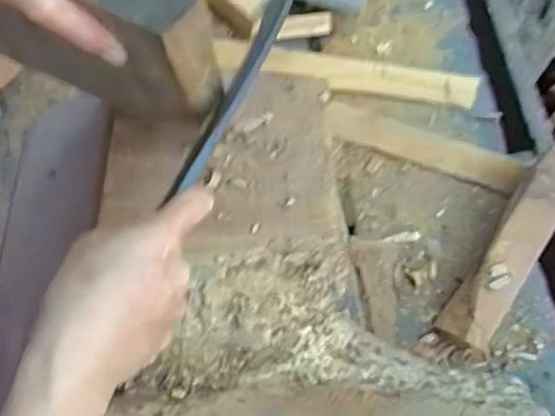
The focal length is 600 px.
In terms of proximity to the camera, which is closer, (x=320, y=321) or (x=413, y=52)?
(x=320, y=321)

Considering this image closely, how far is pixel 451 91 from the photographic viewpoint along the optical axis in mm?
649

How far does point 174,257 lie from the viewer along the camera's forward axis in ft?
1.133

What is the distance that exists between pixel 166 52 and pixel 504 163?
424 mm

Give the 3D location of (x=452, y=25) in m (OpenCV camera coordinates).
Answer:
(0.198, -0.205, 0.679)

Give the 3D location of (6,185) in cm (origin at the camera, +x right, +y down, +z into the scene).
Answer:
(-28.2, -2.3, 61.7)

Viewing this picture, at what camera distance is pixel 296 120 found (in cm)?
47.1

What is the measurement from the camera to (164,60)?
1.079ft

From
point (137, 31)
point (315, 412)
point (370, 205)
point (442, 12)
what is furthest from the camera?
point (442, 12)

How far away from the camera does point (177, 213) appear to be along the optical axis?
1.163ft

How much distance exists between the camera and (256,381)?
425 mm

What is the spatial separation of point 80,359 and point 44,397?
0.023 m

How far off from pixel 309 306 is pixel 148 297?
0.164m

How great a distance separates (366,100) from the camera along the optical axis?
0.651 meters

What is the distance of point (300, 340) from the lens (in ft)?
1.431

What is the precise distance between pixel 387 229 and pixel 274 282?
0.207 meters

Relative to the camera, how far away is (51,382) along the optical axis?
10.71 inches

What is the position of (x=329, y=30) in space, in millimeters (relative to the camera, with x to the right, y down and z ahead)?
(57, -195, 661)

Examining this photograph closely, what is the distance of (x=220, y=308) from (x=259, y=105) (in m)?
0.160

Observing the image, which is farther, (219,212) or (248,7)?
(248,7)

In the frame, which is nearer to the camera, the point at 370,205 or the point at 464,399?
the point at 464,399

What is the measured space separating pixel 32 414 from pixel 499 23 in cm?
69.3

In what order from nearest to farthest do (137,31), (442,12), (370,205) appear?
(137,31) → (370,205) → (442,12)
